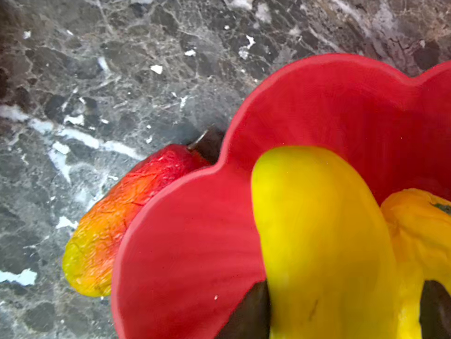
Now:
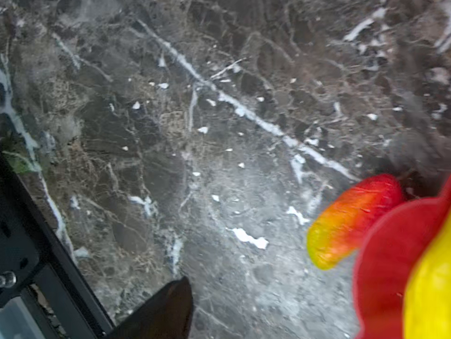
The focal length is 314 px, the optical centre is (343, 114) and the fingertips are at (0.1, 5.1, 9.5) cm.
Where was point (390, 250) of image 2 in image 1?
[178, 249]
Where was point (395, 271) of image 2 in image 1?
[186, 277]
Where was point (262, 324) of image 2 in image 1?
out of view
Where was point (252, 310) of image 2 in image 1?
out of view
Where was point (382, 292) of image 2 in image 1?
[164, 315]
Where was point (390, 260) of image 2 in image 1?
[175, 263]
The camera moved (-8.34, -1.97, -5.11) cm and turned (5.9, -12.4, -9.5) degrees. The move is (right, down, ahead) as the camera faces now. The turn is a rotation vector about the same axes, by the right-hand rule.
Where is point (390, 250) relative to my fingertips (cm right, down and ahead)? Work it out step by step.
In image 1: (178, 249)
Lens distortion: small
Without the rotation = (178, 249) rotated by (-5.9, 12.4, 9.5) degrees = (231, 252)
Shift in x = 231 - 390 = -159 px
Pixels from centre = 231 - 343 = -112 px
Depth = (focal length · move right - pixels from centre · move ahead) / shift = (314 · (-8.34) - (-112) · (-5.11)) / (-159) = (-2618.76 - 572.32) / (-159) = -3191.08 / (-159) = 20.1 cm
Right of the camera ≈ 3.1 cm
Down from the camera ≈ 8.1 cm
From the fingertips = (right, down, depth) - fingertips = (3.1, 8.1, 20.1) - (0.1, 5.1, 9.5) = (3.0, 3.0, 10.6) cm
Between the fingers? no
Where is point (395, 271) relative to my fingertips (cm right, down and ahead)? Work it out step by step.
In image 1: (186, 277)
Lens distortion: small
Without the rotation = (186, 277) rotated by (-5.9, 12.4, 9.5) degrees = (232, 281)
Shift in x = 232 - 395 = -163 px
Pixels from centre = 232 - 343 = -111 px
Depth = (focal length · move right - pixels from centre · move ahead) / shift = (314 · (-8.34) - (-111) · (-5.11)) / (-163) = (-2618.76 - 567.21) / (-163) = -3185.97 / (-163) = 19.5 cm
Right of the camera ≈ 3.3 cm
Down from the camera ≈ 9.1 cm
From the fingertips = (right, down, depth) - fingertips = (3.3, 9.1, 19.5) - (0.1, 5.1, 9.5) = (3.2, 4.0, 10.0) cm
Between the fingers? no
